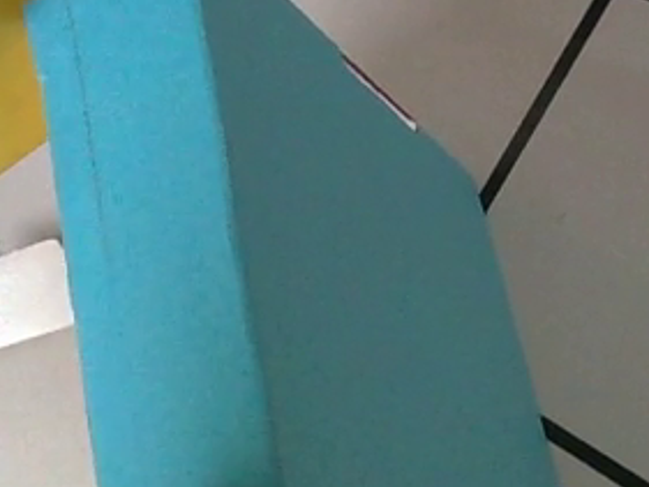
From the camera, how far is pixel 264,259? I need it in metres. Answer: About 0.103 m
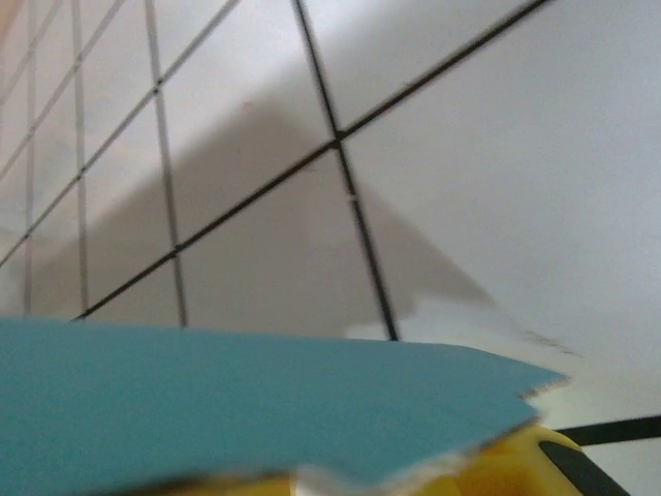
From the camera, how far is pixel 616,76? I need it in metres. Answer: About 0.091 m
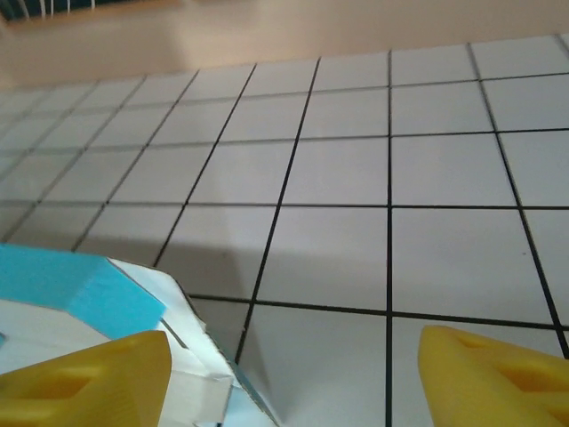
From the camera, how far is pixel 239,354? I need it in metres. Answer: About 0.242 m
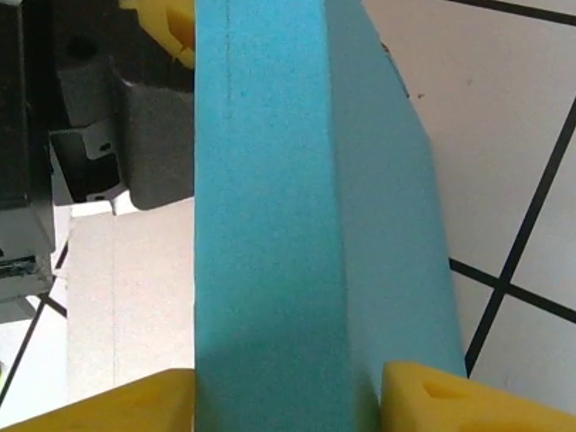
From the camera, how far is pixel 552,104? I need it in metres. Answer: About 0.203 m
